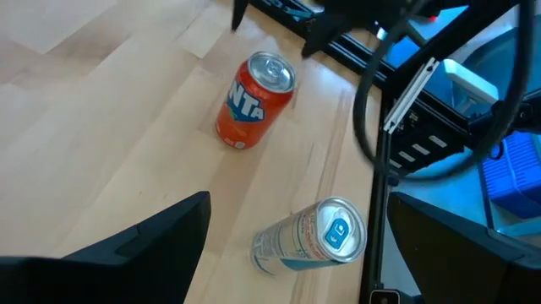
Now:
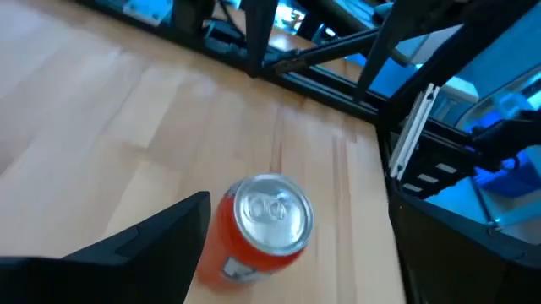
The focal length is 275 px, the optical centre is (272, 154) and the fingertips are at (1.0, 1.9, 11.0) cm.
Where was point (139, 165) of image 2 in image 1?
[194, 68]
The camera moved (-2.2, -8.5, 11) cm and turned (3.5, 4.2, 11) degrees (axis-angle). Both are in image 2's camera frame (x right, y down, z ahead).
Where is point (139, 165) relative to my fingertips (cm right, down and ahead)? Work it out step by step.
Same point in image 1: (194, 68)
Lens distortion: small
With the camera's turn undone = (194, 68) rotated by (-3.5, -4.2, -11) degrees = (160, 103)
Parallax in y = 103 - 165 = -62 px
Pixels from centre = 103 - 154 = -51 px
Depth = (focal length * move down - pixels from centre * move ahead) / parallax = (275 * (-8.5) - (-51) * 11) / (-62) = (-2337.5 - (-561)) / (-62) = -1776.5 / (-62) = 28.7 cm
Right of the camera: about -14.1 cm
Down from the camera: about 1.1 cm
From the fingertips = (right, down, depth) - fingertips = (-14.1, 1.1, 28.7) - (1.0, 1.9, 11.0) = (-15.1, -0.8, 17.7) cm
Would the fingertips close on that exact spot? no
